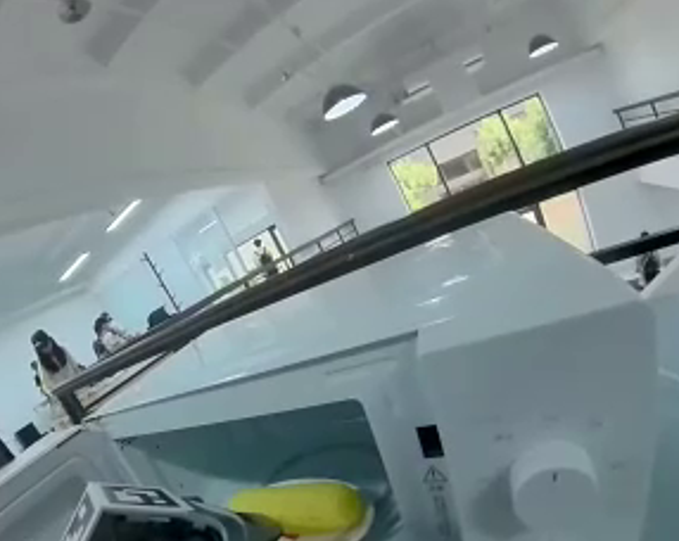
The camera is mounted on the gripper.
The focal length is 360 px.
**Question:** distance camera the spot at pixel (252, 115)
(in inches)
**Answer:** 216.4 inches

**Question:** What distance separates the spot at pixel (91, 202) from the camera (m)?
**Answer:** 2.677 metres

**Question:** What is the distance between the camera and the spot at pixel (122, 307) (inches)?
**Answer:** 171.2 inches

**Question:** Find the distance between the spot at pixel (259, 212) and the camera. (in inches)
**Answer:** 207.2 inches

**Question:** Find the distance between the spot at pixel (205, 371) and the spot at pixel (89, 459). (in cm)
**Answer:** 16.7 centimetres

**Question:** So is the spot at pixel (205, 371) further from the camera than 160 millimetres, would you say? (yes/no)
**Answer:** yes

